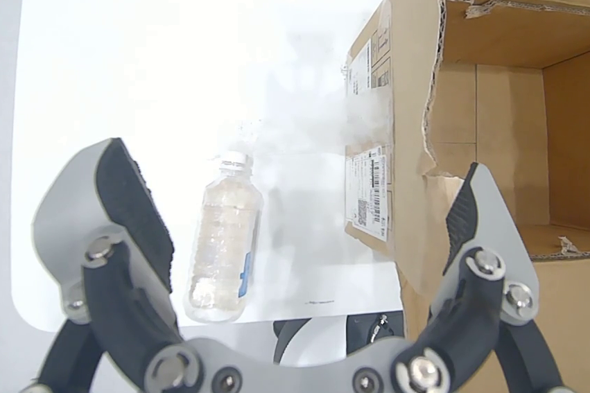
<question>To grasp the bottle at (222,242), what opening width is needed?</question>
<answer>2.6 inches.</answer>
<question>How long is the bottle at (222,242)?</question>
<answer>7.2 inches.</answer>
